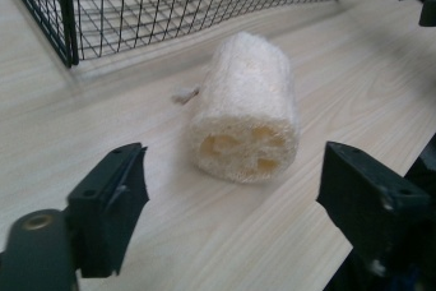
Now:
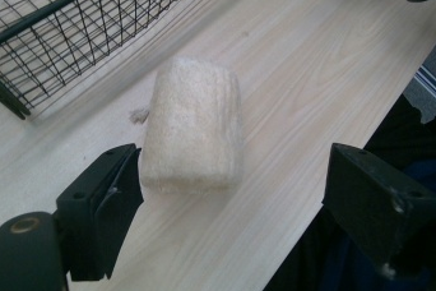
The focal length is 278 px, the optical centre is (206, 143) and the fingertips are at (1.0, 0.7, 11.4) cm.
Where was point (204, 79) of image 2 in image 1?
[269, 51]
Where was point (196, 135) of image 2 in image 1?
[260, 86]
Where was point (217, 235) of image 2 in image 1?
[251, 234]
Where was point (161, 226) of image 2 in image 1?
[188, 209]
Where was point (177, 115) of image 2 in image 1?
[242, 71]
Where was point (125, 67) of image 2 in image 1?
[173, 57]
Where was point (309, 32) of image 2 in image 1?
[340, 72]
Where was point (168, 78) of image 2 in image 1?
[234, 44]
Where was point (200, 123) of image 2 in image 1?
[267, 80]
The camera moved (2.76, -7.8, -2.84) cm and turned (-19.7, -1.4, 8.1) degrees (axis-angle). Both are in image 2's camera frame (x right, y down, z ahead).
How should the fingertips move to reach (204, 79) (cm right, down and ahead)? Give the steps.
In image 1: (269, 51)
Lens distortion: small
Corrected for the turn = (269, 51) rotated by (19.7, 1.4, -8.1) degrees = (266, -86)
Parallax in y = -86 - 79 = -165 px
Pixels from centre = -86 - 143 = -229 px
Depth = (focal length * move down - pixels from centre * move ahead) / parallax = (278 * (-7.8) - (-229) * (-2.84)) / (-165) = (-2168.4 - 650.36) / (-165) = -2818.76 / (-165) = 17.1 cm
Right of the camera = (x - centre x) * depth / focal length = (204 - 206) * 17.1 / 278 = -0.1 cm
Down from the camera = (y - centre y) * depth / focal length = (79 - 143) * 17.1 / 278 = -3.9 cm
Offset = (right, down, depth) - fingertips = (-0.1, -3.9, 17.1) - (1.0, 0.7, 11.4) = (-1.1, -4.6, 5.7) cm
Between the fingers? no
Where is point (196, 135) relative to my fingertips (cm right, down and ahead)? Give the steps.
In image 1: (260, 86)
Lens distortion: small
Corrected for the turn = (260, 86) rotated by (19.7, 1.4, -8.1) degrees = (258, -36)
Parallax in y = -36 - 135 = -171 px
Pixels from centre = -36 - 143 = -179 px
Depth = (focal length * move down - pixels from centre * move ahead) / parallax = (278 * (-7.8) - (-179) * (-2.84)) / (-171) = (-2168.4 - 508.36) / (-171) = -2676.76 / (-171) = 15.7 cm
Right of the camera = (x - centre x) * depth / focal length = (196 - 206) * 15.7 / 278 = -0.6 cm
Down from the camera = (y - centre y) * depth / focal length = (135 - 143) * 15.7 / 278 = -0.5 cm
Offset = (right, down, depth) - fingertips = (-0.6, -0.5, 15.7) - (1.0, 0.7, 11.4) = (-1.6, -1.2, 4.3) cm
Between the fingers? no
